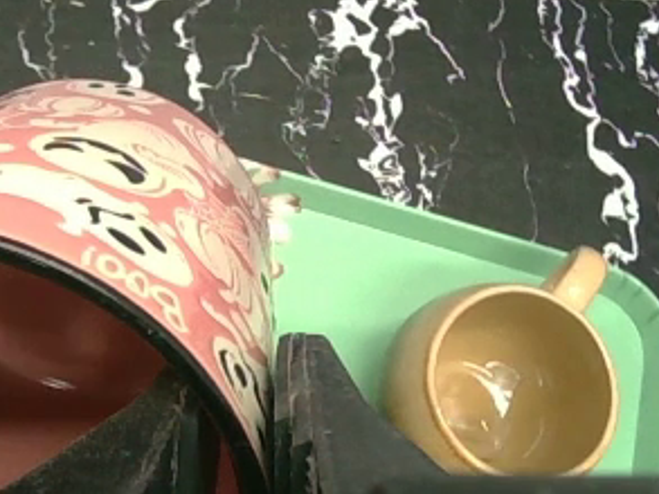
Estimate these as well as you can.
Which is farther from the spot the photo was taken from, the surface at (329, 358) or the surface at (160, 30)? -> The surface at (160, 30).
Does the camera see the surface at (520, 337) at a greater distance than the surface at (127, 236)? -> Yep.
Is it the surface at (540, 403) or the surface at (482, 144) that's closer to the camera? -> The surface at (540, 403).
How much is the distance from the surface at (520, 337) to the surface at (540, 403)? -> Approximately 3.3 cm.
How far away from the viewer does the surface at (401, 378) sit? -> Approximately 38.0 cm.
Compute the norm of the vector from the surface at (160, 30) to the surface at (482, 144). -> Approximately 19.3 cm.
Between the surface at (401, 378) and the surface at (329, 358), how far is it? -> Approximately 25.6 cm.
